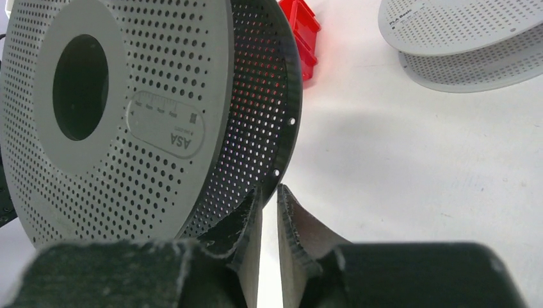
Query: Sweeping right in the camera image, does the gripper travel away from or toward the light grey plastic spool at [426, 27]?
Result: toward
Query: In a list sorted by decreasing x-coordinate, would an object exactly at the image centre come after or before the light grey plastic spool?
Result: after
